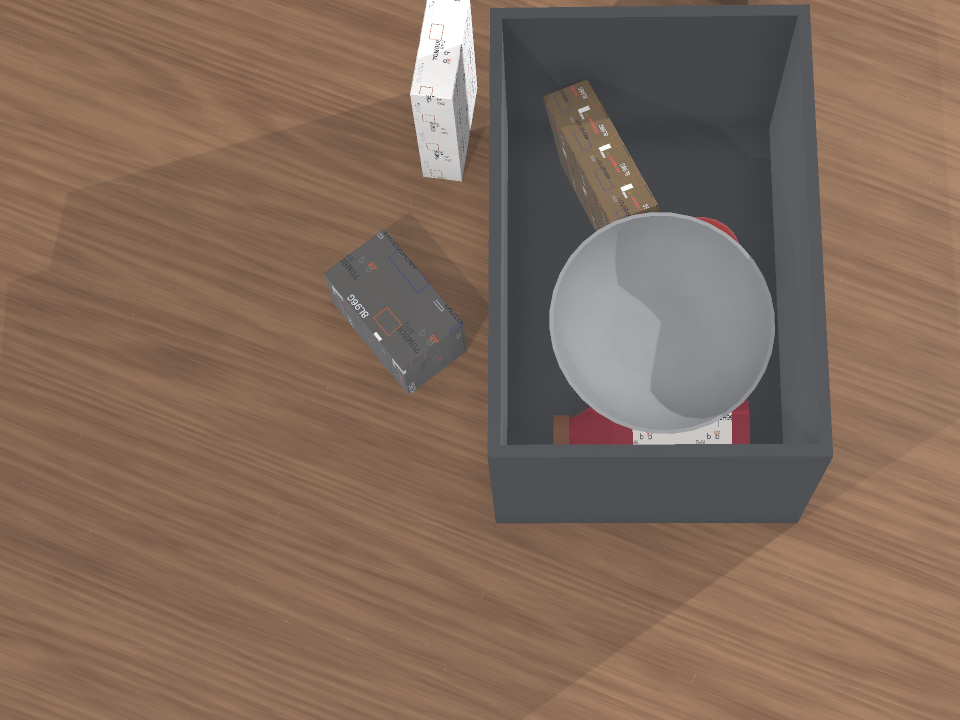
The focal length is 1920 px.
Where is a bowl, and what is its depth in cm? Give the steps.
Position in the image: (662, 323)
Opposite edges: (550, 323), (774, 323)
Apparent size = 774 − 550 = 224 px
True size ≈ 17.7 cm
Depth = focal length × true size / apparent size = 1920 × 17.7 / 224 = 151.7 cm
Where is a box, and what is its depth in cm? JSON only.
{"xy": [596, 157], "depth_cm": 159.3}
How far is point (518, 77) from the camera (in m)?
1.67
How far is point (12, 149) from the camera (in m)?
1.79
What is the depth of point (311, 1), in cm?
182.5
